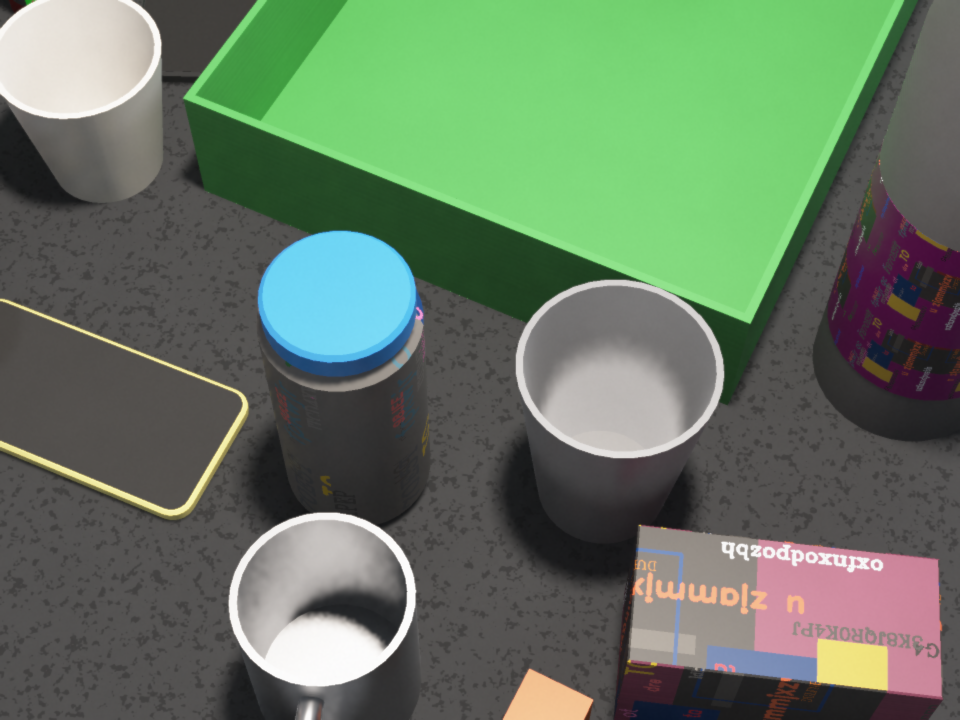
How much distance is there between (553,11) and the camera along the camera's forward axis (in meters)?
0.920

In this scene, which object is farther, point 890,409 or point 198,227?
point 198,227

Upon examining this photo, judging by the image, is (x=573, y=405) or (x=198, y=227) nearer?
(x=573, y=405)

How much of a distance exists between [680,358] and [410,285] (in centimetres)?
13.7

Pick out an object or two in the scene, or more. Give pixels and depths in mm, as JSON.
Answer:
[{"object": "cup", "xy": [84, 76], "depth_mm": 854}, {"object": "box", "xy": [776, 631], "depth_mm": 647}]

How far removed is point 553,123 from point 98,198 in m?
0.248

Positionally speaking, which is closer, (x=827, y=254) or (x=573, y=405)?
(x=573, y=405)

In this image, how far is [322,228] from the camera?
831mm

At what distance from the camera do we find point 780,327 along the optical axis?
812 millimetres

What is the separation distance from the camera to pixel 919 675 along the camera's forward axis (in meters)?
0.638

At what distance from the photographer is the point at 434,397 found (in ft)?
2.593

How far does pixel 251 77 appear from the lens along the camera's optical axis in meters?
0.845

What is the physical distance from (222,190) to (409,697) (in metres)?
0.304

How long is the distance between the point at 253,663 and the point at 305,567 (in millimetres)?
71

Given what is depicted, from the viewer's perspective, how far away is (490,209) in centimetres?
84.7

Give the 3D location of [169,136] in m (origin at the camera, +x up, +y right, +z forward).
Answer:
(0.122, -0.170, 0.875)

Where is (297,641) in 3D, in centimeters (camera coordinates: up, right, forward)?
(-12.7, -8.2, 71.9)

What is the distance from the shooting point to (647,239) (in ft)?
2.746
